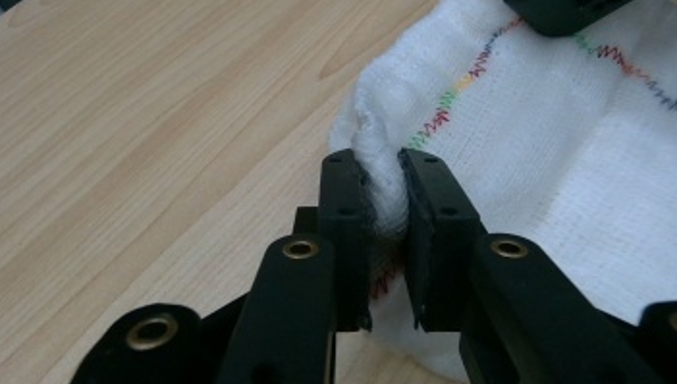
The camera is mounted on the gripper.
> If you measured from the camera, would the point at (22, 97) or the cloth seen at (569, 149) be closer?
the cloth seen at (569, 149)
> What's the camera's distance to the point at (446, 0) in centimeters?
13.7 cm
> Do you think the point at (384, 136) or the point at (367, 33) is closer to the camera?
the point at (384, 136)
> Depth of the point at (4, 195) from the viewer in centimeters?
17.4 cm
> What depth does the camera see the point at (643, 18) at in centimeters?
13.4 cm
